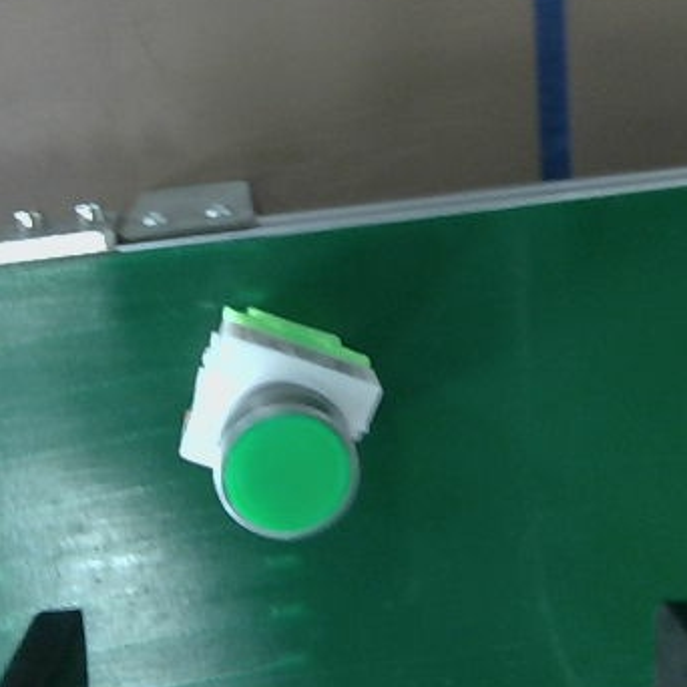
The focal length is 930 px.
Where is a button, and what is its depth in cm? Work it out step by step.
Position in the image: (282, 438)
Opposite edges: (227, 448), (350, 503)
Span in the image = sqrt((350 - 227)^2 + (503 - 448)^2) = 135 px
True span: about 3.0 cm
Distance from the camera = focal length * true span / span in the image = 930 * 3.0 / 135 = 20.7 cm
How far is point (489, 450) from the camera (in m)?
0.248
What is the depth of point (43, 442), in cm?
23.7
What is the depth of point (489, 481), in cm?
25.0
